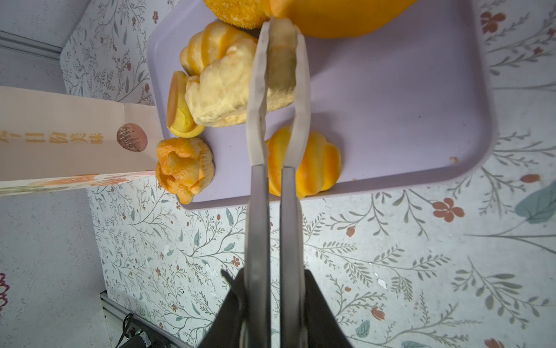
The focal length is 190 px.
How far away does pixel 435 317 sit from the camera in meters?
0.17

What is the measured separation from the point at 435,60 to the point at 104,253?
83.4 centimetres

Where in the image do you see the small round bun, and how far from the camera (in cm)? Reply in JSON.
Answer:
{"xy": [177, 108], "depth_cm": 21.0}

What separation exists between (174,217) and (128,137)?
14.8 centimetres

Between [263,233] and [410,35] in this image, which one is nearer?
[263,233]

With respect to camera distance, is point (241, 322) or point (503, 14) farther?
point (503, 14)

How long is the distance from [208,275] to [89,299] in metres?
0.62

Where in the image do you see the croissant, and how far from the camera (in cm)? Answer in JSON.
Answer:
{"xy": [210, 45], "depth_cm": 21.4}

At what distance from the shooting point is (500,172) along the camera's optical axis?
13.9cm

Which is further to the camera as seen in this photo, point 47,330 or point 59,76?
point 59,76

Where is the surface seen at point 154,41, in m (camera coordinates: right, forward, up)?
(-0.199, 0.318, 0.196)

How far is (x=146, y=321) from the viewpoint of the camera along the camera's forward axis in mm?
481

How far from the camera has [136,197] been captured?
1.410ft

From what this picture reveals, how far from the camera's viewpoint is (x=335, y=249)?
0.686 ft

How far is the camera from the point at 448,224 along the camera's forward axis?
0.16 metres

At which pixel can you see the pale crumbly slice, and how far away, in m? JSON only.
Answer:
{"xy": [222, 90], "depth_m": 0.143}

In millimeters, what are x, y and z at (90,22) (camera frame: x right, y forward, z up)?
(-425, 445, 315)

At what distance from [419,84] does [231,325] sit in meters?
0.19

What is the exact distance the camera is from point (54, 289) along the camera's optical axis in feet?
1.87

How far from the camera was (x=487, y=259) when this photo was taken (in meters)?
0.15
